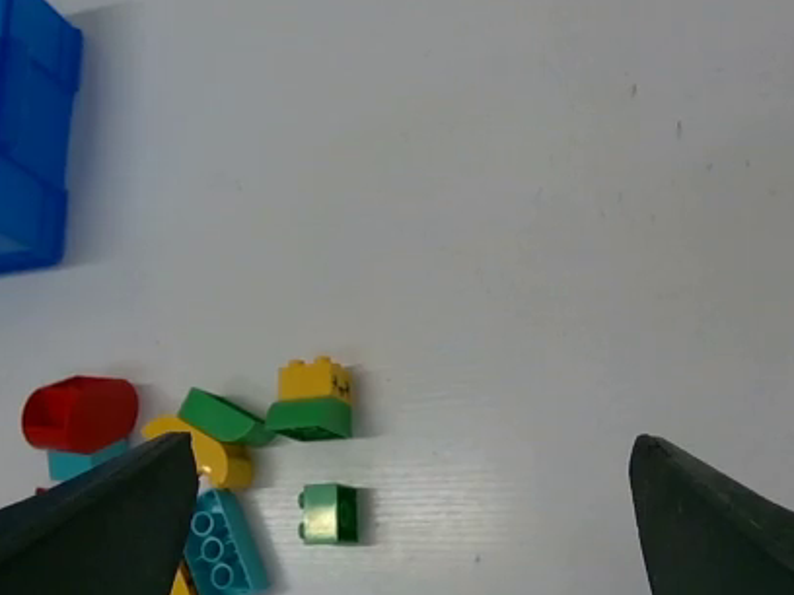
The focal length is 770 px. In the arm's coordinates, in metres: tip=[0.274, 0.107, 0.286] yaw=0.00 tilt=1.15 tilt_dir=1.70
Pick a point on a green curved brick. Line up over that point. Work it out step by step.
Green curved brick: at (216, 417)
Where the gripper would land: (573, 525)
Offset right in the image ≈ -0.192 m
Offset up in the image ≈ 0.059 m
Image right, in the arm's axes = (cos(yaw), sin(yaw)) = (cos(0.00), sin(0.00)) = (1.000, 0.000)
Image up, in the arm's axes = (-sin(yaw), cos(yaw)) = (0.000, 1.000)
Move = offset right * image right + offset up * image up = -0.192 * (1.000, 0.000) + 0.059 * (0.000, 1.000) = (-0.192, 0.059) m
Target = tip + move = (0.274, 0.107) + (-0.192, 0.059) = (0.082, 0.166) m
Length of the move = sqrt((-0.192)^2 + 0.059^2) = 0.201 m
Lined up to begin with (within 0.02 m)? 0.201 >= 0.02, so no
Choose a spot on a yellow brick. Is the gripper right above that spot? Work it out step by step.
Yellow brick: at (302, 382)
Where the gripper would land: (573, 525)
Offset right in the image ≈ -0.139 m
Offset up in the image ≈ 0.076 m
Image right, in the arm's axes = (cos(yaw), sin(yaw)) = (cos(0.00), sin(0.00)) = (1.000, 0.000)
Image up, in the arm's axes = (-sin(yaw), cos(yaw)) = (0.000, 1.000)
Move = offset right * image right + offset up * image up = -0.139 * (1.000, 0.000) + 0.076 * (0.000, 1.000) = (-0.139, 0.076) m
Target = tip + move = (0.274, 0.107) + (-0.139, 0.076) = (0.135, 0.183) m
Length of the move = sqrt((-0.139)^2 + 0.076^2) = 0.158 m
Lined up (within 0.02 m)? 0.158 >= 0.02, so no
